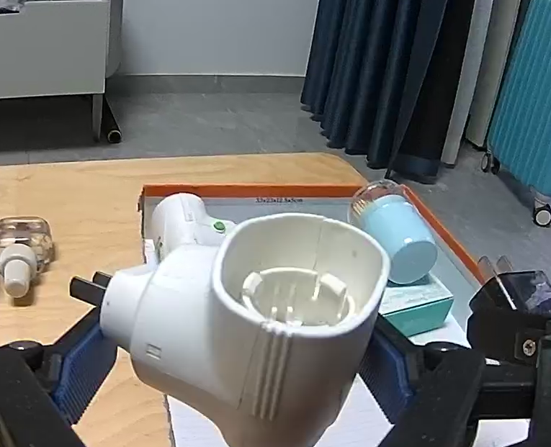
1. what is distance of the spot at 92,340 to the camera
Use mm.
119 millimetres.
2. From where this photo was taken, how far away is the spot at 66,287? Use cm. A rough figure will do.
36 centimetres.
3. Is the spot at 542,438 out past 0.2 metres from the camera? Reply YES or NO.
NO.
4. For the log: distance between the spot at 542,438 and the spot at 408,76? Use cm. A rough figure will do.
136 centimetres.
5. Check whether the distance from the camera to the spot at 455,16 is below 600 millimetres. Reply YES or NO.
NO.
